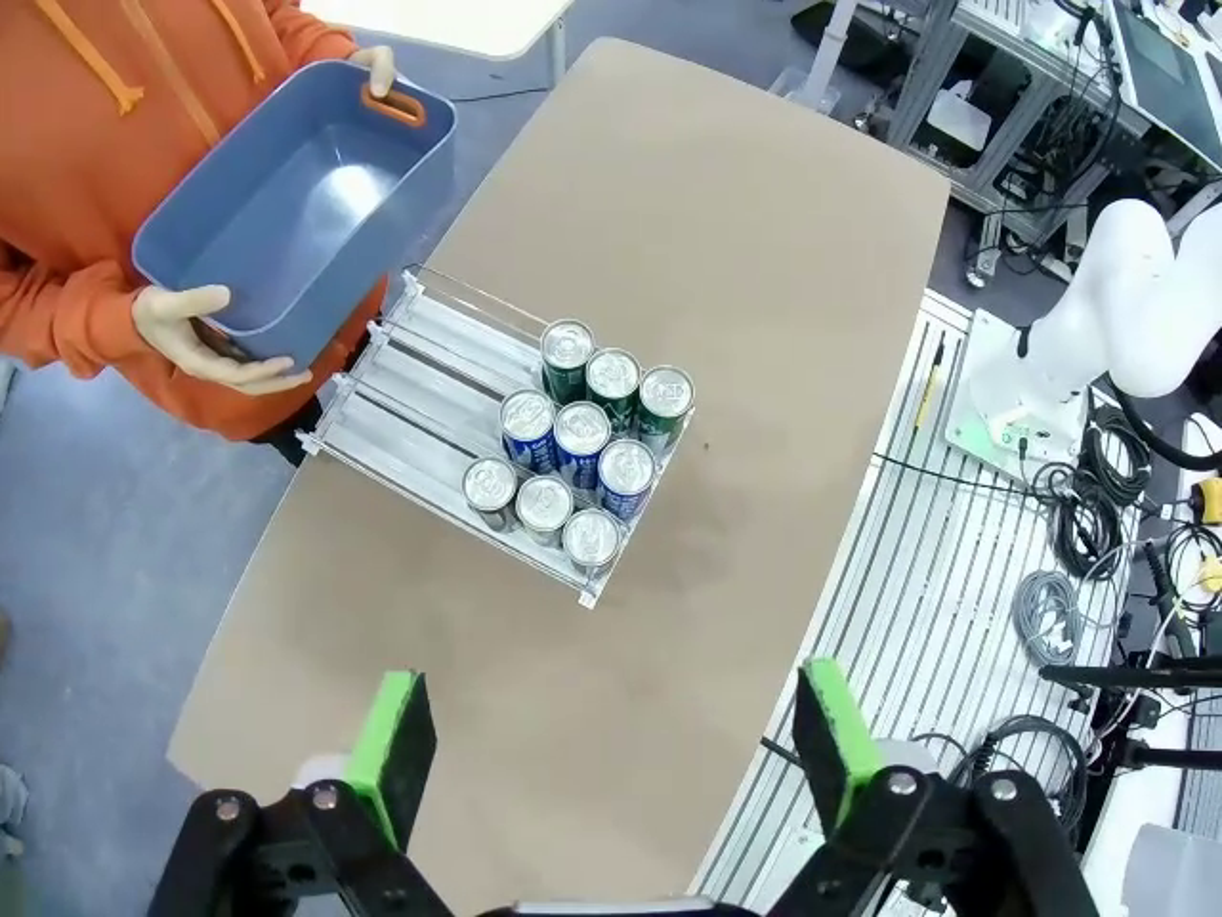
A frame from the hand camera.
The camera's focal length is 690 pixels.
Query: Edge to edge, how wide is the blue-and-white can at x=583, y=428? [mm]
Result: 43
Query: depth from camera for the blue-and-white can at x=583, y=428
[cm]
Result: 61.7
